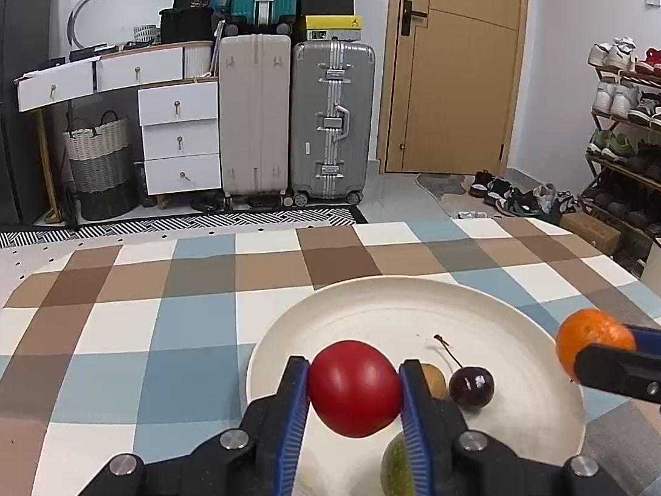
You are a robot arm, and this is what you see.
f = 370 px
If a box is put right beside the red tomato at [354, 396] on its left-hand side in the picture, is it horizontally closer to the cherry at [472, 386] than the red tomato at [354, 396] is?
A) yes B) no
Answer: B
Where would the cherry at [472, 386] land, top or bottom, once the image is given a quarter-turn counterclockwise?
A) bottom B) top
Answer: B
